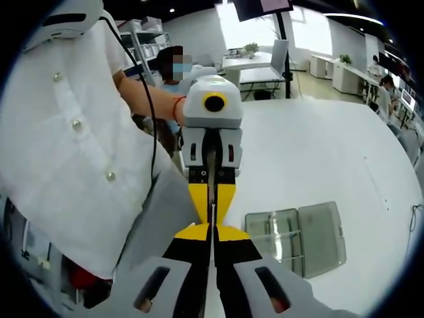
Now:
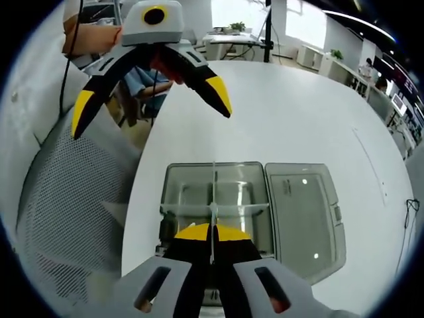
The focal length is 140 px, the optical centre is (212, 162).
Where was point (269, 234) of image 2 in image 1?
[300, 246]
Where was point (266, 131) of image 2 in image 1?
[297, 179]
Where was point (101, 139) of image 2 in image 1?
[187, 196]
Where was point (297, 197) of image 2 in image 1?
[315, 225]
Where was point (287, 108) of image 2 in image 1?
[311, 154]
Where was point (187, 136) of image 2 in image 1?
[245, 187]
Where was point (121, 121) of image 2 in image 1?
hidden
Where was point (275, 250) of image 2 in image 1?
[303, 254]
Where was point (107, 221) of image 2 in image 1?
hidden
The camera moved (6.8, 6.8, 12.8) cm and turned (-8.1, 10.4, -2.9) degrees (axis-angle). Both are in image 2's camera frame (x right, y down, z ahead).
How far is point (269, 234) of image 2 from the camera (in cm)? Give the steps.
Same point in image 1: (300, 246)
Lens distortion: too large to triangulate
Depth by eye ~ 12.5 cm
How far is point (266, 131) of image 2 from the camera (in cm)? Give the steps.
Same point in image 1: (297, 179)
Lens distortion: too large to triangulate
Depth by eye ~ 25.7 cm
